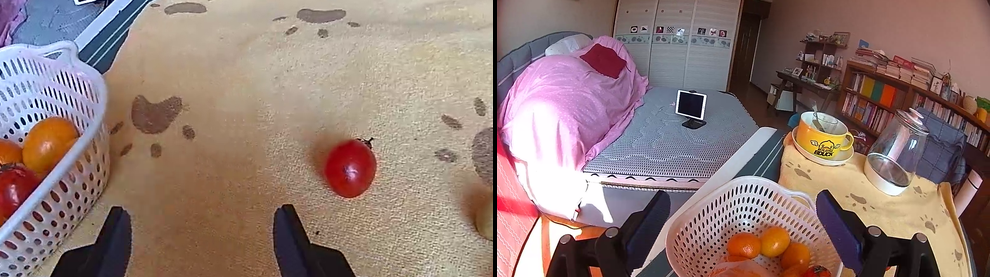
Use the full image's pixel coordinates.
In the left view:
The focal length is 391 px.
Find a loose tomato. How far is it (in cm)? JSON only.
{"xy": [349, 168], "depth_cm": 17.8}
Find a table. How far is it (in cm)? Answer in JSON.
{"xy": [395, 52], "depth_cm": 24.6}
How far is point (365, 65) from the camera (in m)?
0.249
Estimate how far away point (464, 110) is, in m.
0.199
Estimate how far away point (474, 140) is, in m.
0.184
